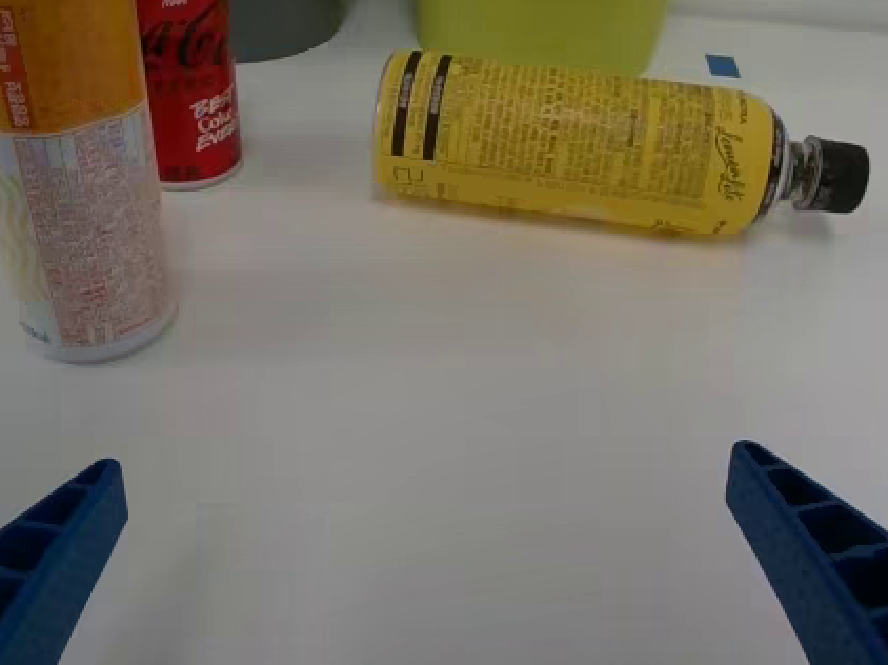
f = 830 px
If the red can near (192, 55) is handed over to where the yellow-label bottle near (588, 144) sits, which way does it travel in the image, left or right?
Right

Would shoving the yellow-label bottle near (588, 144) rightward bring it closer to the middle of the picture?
No

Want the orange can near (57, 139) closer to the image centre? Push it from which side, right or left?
Left

